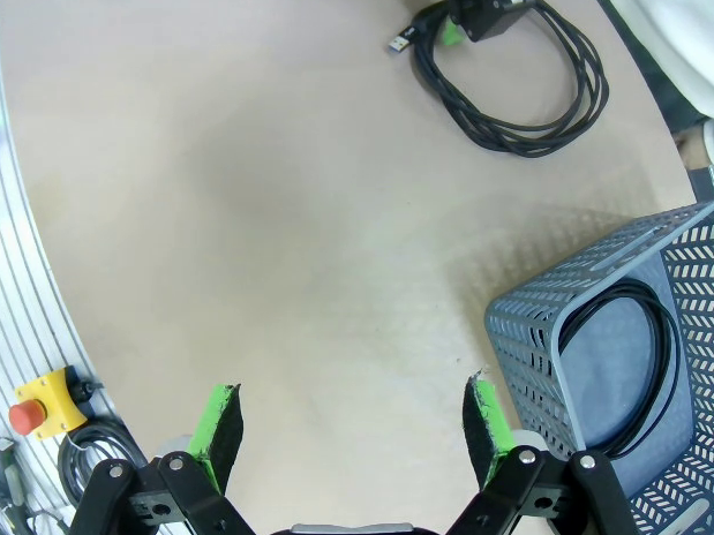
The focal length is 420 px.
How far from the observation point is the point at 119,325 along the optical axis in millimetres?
301

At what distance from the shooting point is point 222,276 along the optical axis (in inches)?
12.08

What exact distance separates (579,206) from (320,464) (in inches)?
12.24

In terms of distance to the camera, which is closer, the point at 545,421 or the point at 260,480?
the point at 545,421

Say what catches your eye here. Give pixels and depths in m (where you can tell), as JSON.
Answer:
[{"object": "coiled cable", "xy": [668, 376]}, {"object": "red emergency button", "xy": [31, 415], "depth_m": 0.349}]

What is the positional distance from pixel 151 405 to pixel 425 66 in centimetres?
35.2

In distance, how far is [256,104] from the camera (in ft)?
1.005

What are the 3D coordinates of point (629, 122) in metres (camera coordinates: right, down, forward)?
(0.267, -0.143, 0.332)

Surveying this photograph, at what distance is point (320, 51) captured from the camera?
12.17 inches

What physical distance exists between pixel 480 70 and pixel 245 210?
227mm

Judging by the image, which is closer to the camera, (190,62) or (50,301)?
(190,62)

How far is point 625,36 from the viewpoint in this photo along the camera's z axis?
336mm

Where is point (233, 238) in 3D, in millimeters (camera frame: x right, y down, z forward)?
(-94, -22, 307)

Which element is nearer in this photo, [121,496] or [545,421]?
[121,496]

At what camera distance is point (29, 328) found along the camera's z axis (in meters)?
0.428

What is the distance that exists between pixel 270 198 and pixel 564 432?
0.861ft

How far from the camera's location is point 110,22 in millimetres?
294

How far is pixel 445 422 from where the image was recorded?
32.2cm
